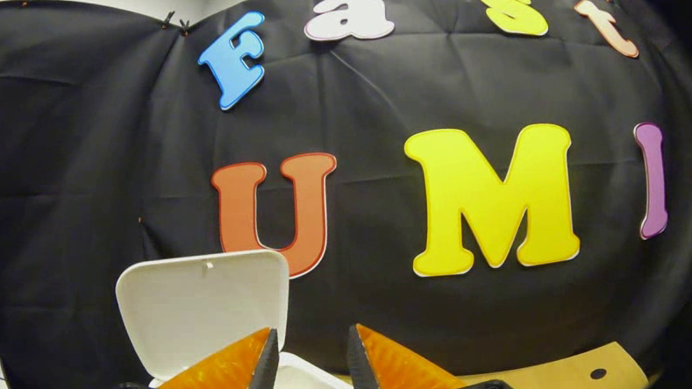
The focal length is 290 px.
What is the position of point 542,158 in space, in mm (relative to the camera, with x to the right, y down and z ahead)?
(378, -86, 439)

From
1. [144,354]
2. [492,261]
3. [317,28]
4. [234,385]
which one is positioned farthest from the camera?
[317,28]

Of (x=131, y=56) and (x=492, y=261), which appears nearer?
(x=492, y=261)

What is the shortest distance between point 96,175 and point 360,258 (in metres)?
0.739

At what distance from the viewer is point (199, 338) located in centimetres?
22.6

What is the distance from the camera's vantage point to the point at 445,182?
48.5cm

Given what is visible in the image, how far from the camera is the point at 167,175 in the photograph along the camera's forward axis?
649 mm

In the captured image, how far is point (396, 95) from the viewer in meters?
0.536

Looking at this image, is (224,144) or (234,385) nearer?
(234,385)

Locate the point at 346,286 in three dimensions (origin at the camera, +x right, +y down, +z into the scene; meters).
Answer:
(0.002, 0.200, 0.513)

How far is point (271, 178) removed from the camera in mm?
579

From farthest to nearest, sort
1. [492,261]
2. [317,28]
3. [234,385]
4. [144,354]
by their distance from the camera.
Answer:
[317,28]
[492,261]
[144,354]
[234,385]

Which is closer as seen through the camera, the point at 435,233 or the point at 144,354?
the point at 144,354

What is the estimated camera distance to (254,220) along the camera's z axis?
0.577 meters

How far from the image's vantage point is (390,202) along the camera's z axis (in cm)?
50.9

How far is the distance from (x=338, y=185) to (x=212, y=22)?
0.824 meters

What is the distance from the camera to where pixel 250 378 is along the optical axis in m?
0.081

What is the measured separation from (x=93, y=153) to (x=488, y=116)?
3.207 ft

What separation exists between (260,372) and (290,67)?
2.282ft

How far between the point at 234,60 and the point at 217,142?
11.19 inches

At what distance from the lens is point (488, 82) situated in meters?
0.487

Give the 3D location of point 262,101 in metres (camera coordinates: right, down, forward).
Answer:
(-0.195, -0.260, 0.623)

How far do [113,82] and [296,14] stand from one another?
606 millimetres
